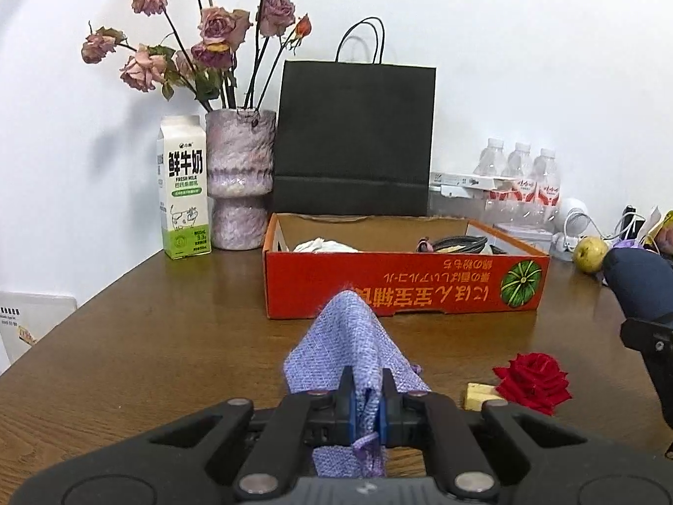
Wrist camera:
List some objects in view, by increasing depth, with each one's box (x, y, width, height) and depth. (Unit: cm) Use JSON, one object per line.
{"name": "red rose", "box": [493, 353, 78, 62], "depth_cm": 22.6}
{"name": "yellow sponge", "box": [463, 383, 41, 28], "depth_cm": 24.4}
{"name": "red cardboard box", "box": [263, 214, 286, 105], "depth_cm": 36.5}
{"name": "dried pink rose", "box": [120, 45, 47, 47], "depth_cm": 37.7}
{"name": "dried pink rose", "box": [198, 7, 54, 44], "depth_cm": 38.1}
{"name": "dried pink rose", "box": [191, 42, 42, 27], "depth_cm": 41.9}
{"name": "milk carton", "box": [157, 116, 54, 143], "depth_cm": 48.9}
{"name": "black paper bag", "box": [273, 61, 163, 155], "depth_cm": 55.6}
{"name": "yellow pear", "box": [573, 236, 36, 38], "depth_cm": 58.3}
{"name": "clear plastic bottle", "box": [474, 138, 32, 38], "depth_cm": 66.5}
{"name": "clear plastic bottle", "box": [534, 149, 27, 81], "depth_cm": 66.9}
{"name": "clear plastic bottle", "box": [506, 143, 31, 84], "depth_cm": 67.6}

